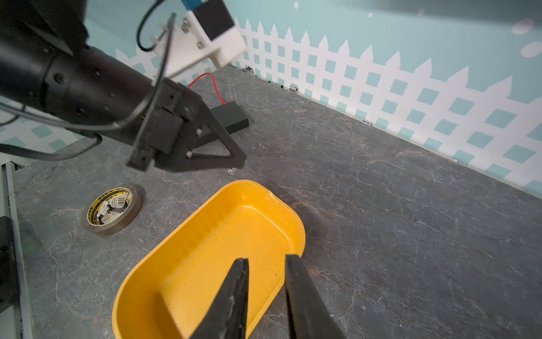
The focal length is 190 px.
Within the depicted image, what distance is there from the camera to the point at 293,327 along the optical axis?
0.067 m

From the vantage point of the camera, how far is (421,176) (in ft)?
1.310

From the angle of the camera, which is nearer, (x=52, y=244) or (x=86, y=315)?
(x=86, y=315)

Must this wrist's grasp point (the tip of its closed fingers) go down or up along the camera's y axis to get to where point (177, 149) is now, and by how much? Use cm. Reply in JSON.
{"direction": "up", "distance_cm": 6.1}

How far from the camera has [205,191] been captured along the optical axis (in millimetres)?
408

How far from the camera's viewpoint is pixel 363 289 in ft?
0.926

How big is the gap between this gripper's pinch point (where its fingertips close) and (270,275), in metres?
0.233

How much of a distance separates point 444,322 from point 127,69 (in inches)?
17.86

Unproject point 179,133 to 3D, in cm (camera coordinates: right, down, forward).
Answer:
(-6.8, -2.2, 14.7)

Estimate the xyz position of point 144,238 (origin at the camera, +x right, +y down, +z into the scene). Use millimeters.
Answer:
(-227, 129, 351)

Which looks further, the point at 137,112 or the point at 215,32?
the point at 215,32

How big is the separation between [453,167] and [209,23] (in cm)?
53.0

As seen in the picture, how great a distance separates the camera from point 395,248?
1.033ft

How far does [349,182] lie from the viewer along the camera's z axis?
1.320 ft

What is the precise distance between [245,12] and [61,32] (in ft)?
2.206

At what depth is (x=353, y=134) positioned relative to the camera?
49.0 cm

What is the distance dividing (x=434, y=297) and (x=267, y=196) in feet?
0.906

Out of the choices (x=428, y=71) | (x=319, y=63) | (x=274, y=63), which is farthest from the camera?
(x=274, y=63)

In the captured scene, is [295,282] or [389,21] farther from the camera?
[389,21]

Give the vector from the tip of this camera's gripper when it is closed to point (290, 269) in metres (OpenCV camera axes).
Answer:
(0.010, -0.006, -0.009)

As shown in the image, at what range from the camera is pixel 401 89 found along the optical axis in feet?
1.499

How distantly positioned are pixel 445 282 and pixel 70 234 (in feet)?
2.134

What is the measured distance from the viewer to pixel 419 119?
463mm

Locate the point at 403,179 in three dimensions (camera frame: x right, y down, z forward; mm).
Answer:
(287, 31, 397)

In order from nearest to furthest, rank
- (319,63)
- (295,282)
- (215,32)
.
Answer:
(295,282) → (215,32) → (319,63)

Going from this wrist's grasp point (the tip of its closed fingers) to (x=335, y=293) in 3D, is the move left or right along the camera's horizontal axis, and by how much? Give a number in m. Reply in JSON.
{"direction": "right", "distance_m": 0.101}

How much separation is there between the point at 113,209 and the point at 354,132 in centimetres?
57.3
